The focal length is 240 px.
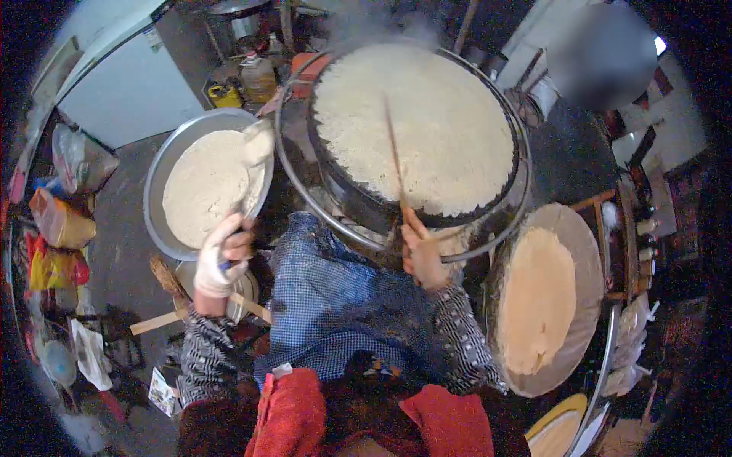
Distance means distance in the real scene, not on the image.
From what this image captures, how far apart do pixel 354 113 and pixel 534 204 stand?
0.65m

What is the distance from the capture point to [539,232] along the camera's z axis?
726mm

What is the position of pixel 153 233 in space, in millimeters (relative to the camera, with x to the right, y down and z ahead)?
(-702, 23, 570)

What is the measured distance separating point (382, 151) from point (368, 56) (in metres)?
0.35

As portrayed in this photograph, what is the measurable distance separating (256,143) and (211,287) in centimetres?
35.1

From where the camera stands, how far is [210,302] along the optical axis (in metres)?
0.30

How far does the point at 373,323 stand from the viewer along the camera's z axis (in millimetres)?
428

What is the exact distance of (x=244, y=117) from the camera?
835 millimetres

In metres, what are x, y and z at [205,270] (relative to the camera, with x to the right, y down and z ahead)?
(-0.228, 0.066, 0.291)

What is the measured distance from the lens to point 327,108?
0.54 metres

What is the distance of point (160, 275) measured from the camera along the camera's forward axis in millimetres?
499

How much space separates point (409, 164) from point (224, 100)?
106.6 centimetres

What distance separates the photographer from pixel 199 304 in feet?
0.96

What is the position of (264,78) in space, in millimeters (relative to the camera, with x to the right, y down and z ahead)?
(-464, -726, 908)

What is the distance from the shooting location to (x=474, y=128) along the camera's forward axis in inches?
22.46

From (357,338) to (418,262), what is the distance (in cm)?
19.2

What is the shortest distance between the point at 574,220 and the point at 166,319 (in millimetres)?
1566

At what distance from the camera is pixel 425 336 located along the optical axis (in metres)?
0.37
